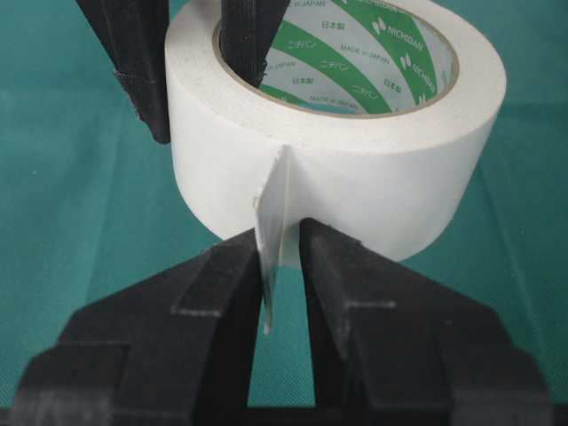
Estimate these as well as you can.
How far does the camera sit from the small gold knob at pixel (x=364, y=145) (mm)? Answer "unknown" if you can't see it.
unknown
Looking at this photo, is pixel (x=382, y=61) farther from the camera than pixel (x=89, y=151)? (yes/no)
No
